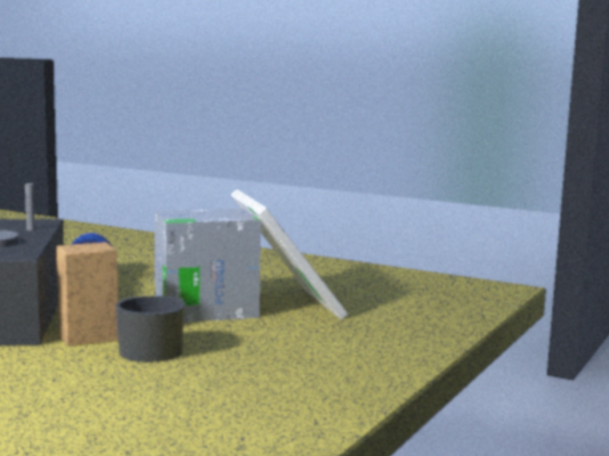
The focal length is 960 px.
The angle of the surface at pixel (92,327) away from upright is 0°.
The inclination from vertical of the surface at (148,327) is 3°.
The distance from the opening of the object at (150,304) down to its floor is 0.034 metres.
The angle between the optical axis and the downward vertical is 79°.
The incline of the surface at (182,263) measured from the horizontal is 90°.
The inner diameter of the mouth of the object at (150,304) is 0.045 metres.
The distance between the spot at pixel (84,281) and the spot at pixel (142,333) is 0.066 metres.
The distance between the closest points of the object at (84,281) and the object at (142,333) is 0.012 metres.
